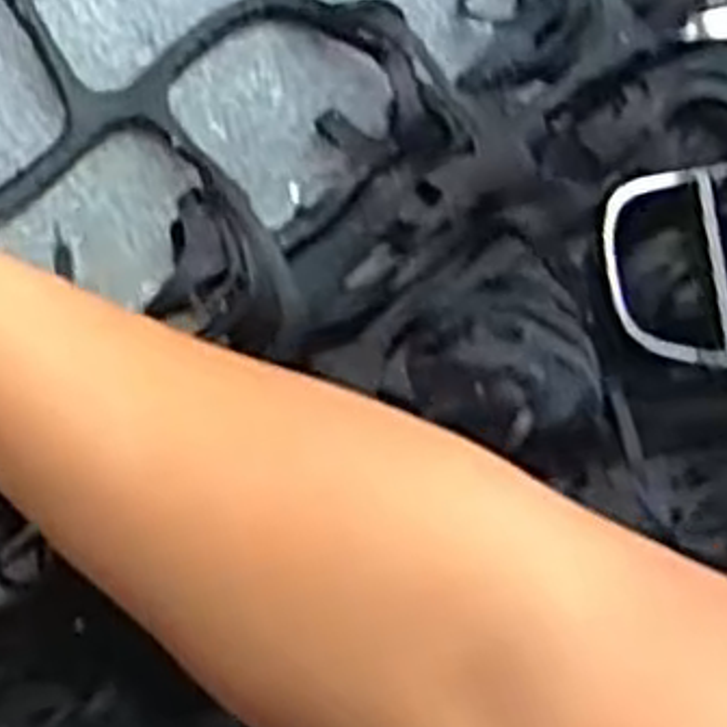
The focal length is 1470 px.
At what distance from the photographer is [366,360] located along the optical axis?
1.721 ft

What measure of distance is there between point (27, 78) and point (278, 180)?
0.349ft

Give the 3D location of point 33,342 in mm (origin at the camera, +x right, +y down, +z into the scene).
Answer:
(-99, -6, 435)

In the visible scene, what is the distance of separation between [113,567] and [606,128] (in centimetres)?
26.3

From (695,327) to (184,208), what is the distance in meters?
0.192

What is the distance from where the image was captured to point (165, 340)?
43.1cm

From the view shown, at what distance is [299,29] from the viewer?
578mm

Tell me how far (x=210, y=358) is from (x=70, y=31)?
0.680 feet

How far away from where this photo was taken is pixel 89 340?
43.3 cm

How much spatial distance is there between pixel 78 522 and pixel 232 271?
0.122 meters

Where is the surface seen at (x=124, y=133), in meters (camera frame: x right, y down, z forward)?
(-0.092, -0.088, 0.555)

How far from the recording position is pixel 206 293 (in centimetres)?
52.2

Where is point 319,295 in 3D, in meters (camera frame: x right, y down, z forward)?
(-0.016, -0.025, 0.525)

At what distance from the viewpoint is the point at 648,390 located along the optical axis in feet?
1.808

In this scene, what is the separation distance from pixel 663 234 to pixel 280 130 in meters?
0.150

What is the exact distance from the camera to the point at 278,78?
1.885ft

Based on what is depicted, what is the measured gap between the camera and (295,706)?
404mm

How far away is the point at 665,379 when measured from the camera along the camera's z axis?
0.551 meters
